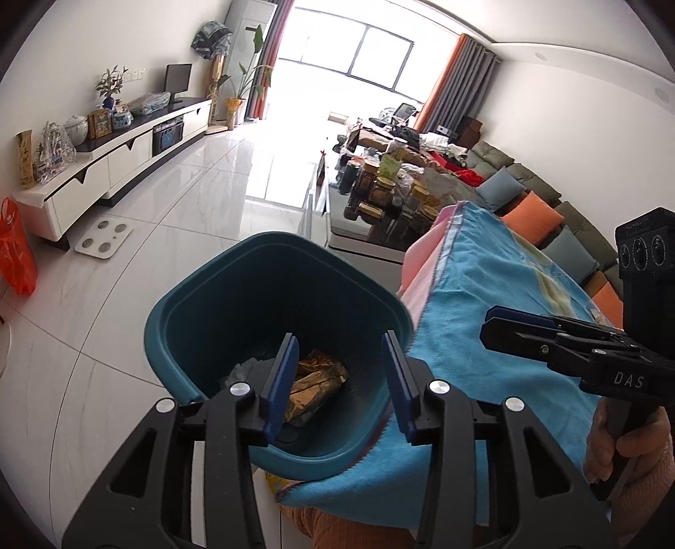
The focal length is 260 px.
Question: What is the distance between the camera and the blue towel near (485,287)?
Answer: 0.25 m from the camera.

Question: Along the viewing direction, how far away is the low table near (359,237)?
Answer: 0.90 m or so.

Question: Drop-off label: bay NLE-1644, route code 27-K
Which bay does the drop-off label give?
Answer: The label gives bay NLE-1644.

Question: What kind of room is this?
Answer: A living room

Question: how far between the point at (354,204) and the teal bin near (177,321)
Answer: Around 0.99 m.

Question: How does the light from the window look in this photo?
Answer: The window is very bright and overexposed, with the light reflecting off the shiny floor.

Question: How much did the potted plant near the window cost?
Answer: I can't tell what the plant cost from the photo.

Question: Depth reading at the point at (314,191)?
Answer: 1.70 m or so.

